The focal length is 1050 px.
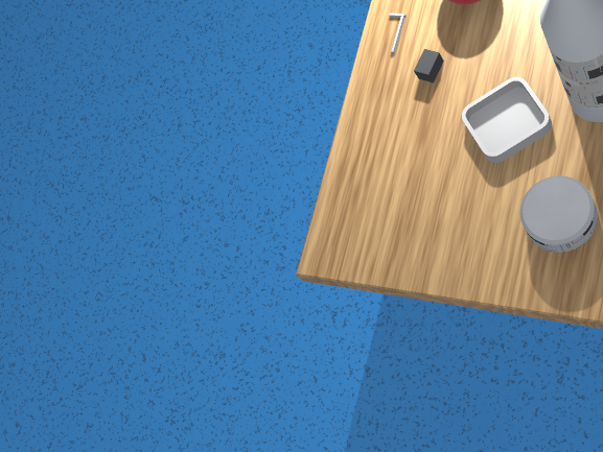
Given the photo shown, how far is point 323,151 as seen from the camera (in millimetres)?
2460

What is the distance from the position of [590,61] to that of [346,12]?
4.986 feet

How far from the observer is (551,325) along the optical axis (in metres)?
2.102

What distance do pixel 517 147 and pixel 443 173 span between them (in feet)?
0.323

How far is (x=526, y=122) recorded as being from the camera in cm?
127.8

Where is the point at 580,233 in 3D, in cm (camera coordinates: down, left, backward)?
(0.8, -31.5, -117.1)

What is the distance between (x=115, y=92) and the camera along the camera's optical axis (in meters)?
2.780

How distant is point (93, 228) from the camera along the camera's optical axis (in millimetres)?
2648

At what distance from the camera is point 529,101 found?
1.286 metres

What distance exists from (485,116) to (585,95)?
0.152m

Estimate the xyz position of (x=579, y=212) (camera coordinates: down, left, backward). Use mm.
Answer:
(-15, -316, -1178)

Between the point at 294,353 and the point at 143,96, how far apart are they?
2.792 feet

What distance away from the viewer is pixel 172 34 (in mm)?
2773

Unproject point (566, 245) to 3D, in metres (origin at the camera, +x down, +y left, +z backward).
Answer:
(0.023, -0.303, -1.183)

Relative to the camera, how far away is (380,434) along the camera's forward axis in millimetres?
2164

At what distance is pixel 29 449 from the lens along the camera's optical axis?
98.05 inches
